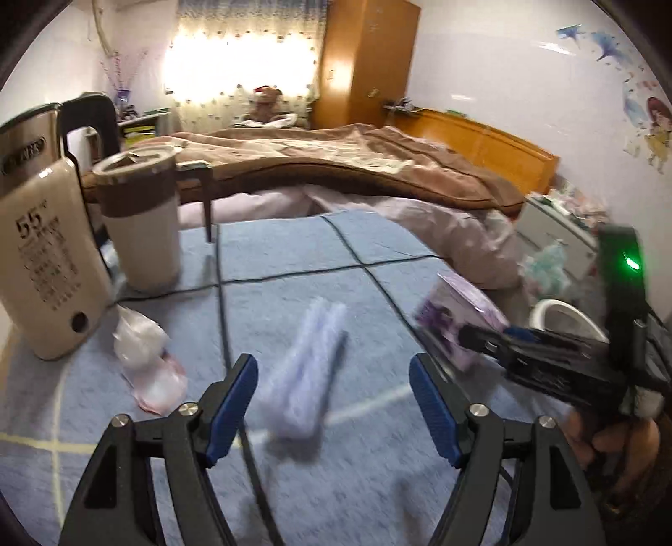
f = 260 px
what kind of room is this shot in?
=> It looks like a bedroom, with an unmade bed behind the table.
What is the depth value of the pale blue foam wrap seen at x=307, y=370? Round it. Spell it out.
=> Seventeen centimetres.
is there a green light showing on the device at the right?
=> Yes, a small green one.
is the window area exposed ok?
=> No, it's blown out by daylight.
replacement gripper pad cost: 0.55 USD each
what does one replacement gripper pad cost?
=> 0.55 USD
